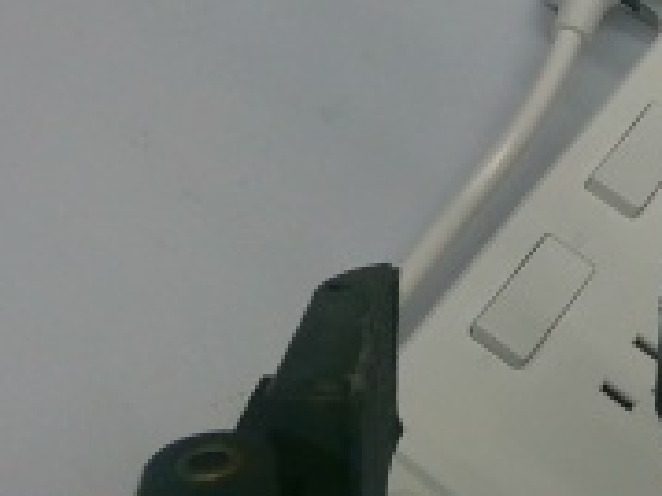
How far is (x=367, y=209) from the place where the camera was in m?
0.209

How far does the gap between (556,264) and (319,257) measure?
62mm

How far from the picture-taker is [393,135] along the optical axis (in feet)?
0.710

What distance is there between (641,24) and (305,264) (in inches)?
4.63

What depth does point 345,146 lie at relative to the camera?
0.711ft

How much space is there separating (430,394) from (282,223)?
6.7 cm

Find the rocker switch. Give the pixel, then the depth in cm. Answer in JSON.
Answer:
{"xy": [530, 301], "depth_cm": 16.7}

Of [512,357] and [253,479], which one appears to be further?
[512,357]

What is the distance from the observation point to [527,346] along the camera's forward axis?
0.163m

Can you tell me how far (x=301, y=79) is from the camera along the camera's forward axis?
22.6cm

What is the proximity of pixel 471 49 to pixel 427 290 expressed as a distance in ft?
0.241

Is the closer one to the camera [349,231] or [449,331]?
[449,331]

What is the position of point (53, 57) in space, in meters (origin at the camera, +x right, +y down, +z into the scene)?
(-0.075, -0.052, 0.237)

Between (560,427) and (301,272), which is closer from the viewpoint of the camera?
(560,427)

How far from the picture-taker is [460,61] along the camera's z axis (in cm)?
22.3

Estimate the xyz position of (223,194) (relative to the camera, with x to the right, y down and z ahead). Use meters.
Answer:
(-0.026, -0.014, 0.215)

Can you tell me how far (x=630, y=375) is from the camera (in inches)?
6.26

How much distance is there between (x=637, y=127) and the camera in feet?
0.588
